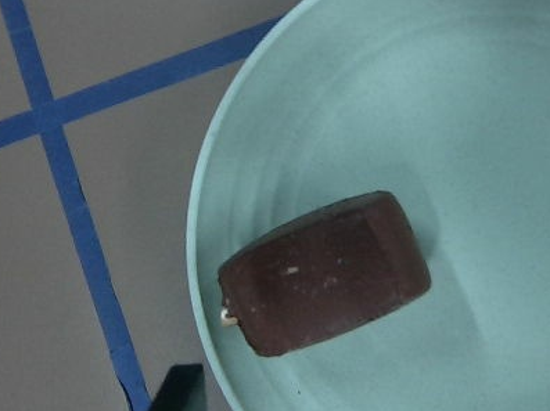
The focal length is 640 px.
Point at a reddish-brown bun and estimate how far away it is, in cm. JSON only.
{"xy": [323, 273], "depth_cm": 18.6}
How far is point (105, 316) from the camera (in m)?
0.243
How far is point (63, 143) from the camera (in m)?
0.244
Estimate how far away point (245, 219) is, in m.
0.220
